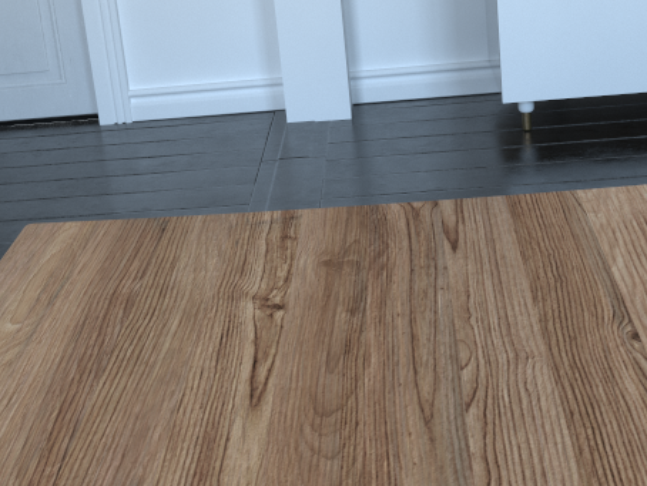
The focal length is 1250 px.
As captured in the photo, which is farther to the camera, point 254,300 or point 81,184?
point 81,184

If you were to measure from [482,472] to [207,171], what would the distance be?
9.95 ft

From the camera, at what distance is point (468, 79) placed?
4433 mm

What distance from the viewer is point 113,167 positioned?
407cm

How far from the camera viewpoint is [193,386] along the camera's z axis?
3.71ft

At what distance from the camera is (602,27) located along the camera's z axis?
3.80 meters

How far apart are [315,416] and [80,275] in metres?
0.43

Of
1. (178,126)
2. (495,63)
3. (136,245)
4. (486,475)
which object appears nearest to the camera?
(486,475)

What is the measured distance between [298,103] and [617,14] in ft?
3.68

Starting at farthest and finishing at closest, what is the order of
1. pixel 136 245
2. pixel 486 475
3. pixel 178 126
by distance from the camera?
pixel 178 126, pixel 136 245, pixel 486 475

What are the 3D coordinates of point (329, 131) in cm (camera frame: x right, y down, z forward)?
(2, -37, 421)

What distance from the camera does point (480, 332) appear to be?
1181mm

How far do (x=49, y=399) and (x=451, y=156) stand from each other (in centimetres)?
284

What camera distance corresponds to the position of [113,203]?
374 cm

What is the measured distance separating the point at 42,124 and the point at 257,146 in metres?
0.98

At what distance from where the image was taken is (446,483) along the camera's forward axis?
37.8 inches

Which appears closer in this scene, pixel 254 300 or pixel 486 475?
pixel 486 475

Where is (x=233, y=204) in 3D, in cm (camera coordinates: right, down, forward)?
(-26, -11, 364)

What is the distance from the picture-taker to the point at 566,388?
1.07m

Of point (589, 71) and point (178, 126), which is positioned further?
point (178, 126)

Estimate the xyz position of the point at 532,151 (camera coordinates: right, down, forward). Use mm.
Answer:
(631, -279, 3831)

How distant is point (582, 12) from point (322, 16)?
881mm

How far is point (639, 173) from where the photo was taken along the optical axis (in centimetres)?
357
